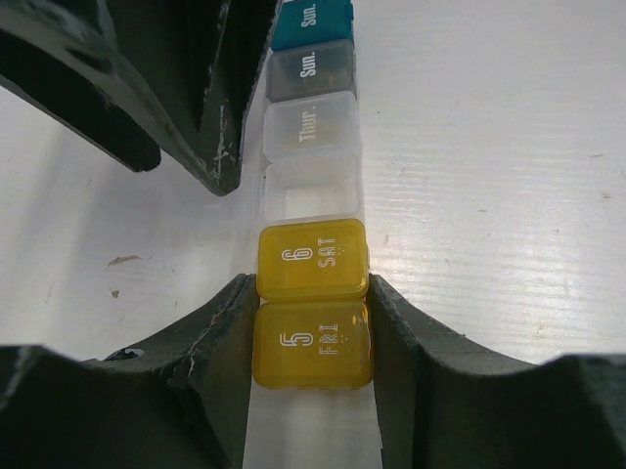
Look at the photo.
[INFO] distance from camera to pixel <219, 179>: 5.4 inches
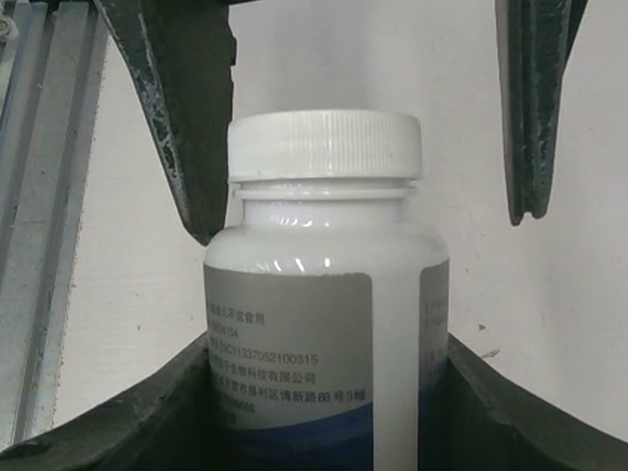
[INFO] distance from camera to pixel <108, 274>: 13.1 inches
